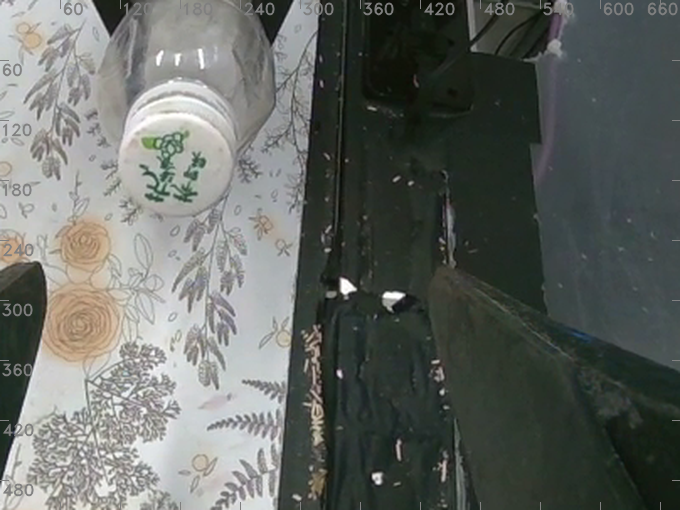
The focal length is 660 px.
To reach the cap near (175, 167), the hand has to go left.
